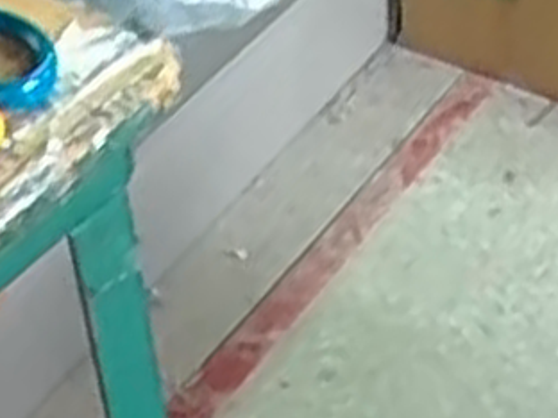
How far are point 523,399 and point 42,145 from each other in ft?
3.238

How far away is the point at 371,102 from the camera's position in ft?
5.656

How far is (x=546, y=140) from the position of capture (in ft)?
5.444

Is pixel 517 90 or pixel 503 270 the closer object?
pixel 503 270

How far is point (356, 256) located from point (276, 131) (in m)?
0.261

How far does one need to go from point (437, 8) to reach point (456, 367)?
1.802ft

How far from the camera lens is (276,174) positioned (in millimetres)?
1669

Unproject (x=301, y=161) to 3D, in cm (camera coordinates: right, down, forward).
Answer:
(2.8, -5.9, 168.1)

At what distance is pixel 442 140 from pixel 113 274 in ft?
3.736

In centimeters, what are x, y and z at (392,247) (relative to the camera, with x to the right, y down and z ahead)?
(12.9, 4.4, 154.4)

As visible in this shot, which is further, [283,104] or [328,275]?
[283,104]

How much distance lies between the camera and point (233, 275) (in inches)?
59.10

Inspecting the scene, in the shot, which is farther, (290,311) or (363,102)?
(363,102)

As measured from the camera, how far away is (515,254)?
1.523 m

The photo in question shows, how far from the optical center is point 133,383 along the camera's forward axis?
61.3 cm

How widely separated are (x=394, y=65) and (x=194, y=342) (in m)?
0.543

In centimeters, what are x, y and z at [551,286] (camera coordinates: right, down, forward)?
(30.1, 8.6, 149.1)

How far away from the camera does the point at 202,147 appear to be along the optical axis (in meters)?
1.731

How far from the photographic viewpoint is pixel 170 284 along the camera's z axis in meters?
1.539

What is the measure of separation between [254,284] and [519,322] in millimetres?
290

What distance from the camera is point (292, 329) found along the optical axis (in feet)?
4.771

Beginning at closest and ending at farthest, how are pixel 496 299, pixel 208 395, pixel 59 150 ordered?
pixel 59 150
pixel 208 395
pixel 496 299

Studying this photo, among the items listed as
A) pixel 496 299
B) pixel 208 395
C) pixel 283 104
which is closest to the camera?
pixel 208 395
